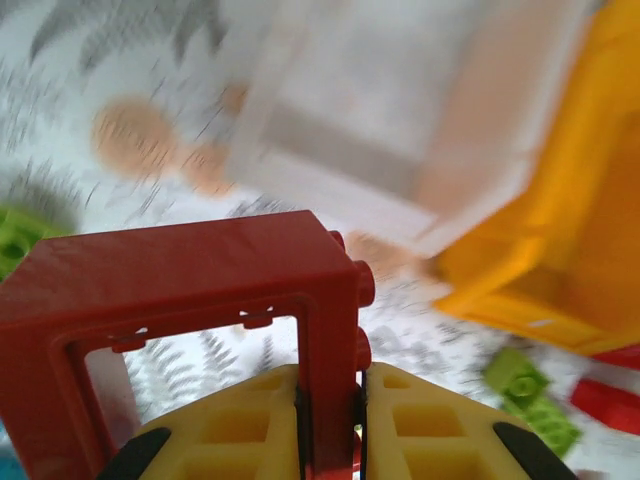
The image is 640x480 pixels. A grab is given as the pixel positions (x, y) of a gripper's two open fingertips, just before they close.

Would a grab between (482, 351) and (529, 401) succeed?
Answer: Yes

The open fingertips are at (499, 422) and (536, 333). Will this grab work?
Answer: No

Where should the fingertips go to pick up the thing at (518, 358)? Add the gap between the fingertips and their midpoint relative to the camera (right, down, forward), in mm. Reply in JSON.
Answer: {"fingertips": [[473, 391], [540, 361]], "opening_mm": 56, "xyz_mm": [129, 95, 270]}

